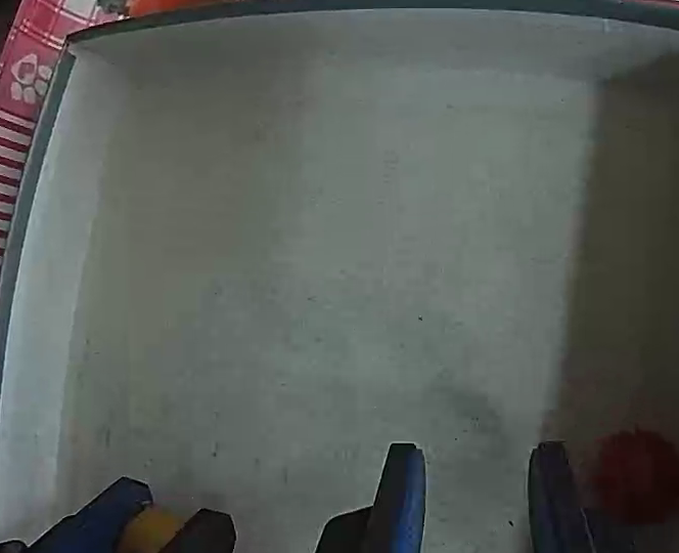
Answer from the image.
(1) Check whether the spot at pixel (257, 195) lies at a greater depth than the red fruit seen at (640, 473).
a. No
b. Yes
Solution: b. Yes
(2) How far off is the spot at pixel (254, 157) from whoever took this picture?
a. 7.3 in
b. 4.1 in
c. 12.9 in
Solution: a. 7.3 in
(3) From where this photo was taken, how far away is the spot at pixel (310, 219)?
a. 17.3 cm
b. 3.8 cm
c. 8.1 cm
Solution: a. 17.3 cm
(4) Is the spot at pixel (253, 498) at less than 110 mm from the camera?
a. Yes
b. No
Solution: b. No
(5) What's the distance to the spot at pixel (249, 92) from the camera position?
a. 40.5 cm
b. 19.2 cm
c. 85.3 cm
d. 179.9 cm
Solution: b. 19.2 cm
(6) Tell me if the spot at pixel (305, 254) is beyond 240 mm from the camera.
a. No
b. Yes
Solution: a. No
